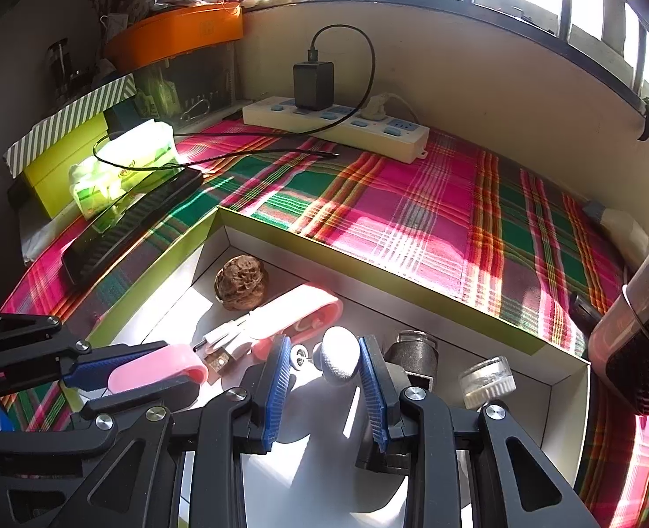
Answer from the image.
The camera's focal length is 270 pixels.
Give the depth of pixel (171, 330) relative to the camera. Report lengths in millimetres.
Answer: 140mm
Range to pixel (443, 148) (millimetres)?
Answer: 309mm
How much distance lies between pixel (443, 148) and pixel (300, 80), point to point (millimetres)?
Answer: 204mm
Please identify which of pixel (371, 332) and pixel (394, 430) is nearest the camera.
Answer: Pixel (394, 430)
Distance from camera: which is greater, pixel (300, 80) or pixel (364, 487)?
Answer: Pixel (300, 80)
